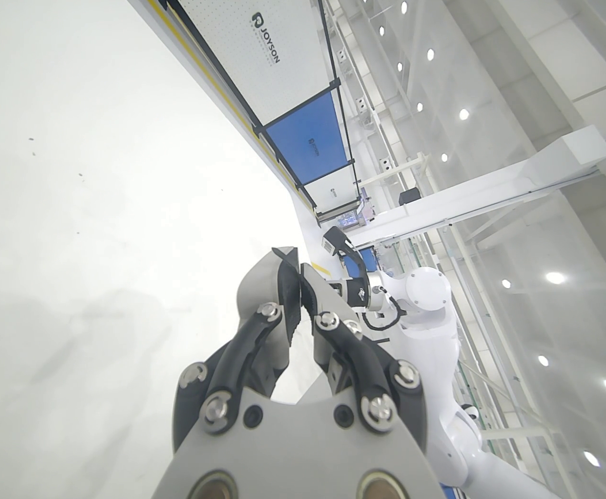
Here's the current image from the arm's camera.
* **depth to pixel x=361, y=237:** 401.2 centimeters
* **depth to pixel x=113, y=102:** 21.5 centimeters
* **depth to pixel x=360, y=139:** 479.8 centimeters
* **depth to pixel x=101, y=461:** 10.9 centimeters
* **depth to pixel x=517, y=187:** 273.3 centimeters
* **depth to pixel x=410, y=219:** 353.0 centimeters
